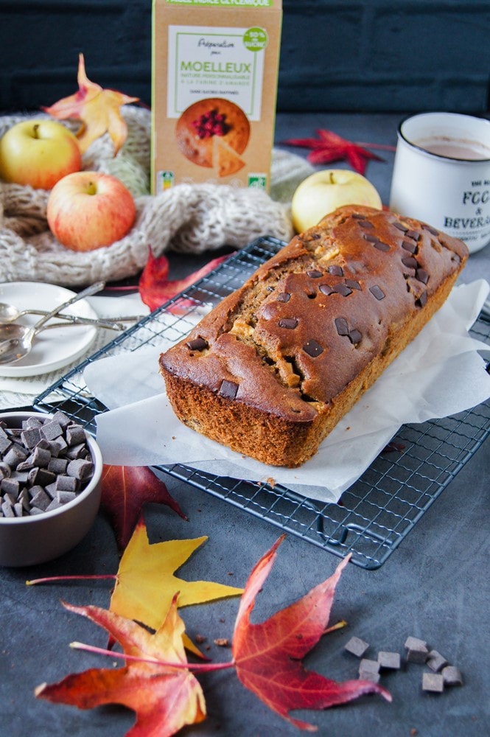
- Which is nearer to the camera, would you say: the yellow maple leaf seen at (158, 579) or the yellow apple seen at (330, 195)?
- It's the yellow maple leaf.
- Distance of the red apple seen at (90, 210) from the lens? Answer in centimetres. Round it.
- It's roughly 103 centimetres from the lens.
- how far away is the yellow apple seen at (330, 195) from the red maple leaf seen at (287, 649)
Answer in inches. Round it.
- My estimate is 19 inches.
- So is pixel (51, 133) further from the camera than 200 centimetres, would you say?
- No.
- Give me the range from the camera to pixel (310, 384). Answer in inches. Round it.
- Approximately 32 inches.
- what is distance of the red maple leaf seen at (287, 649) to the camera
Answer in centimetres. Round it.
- About 72 centimetres from the camera.
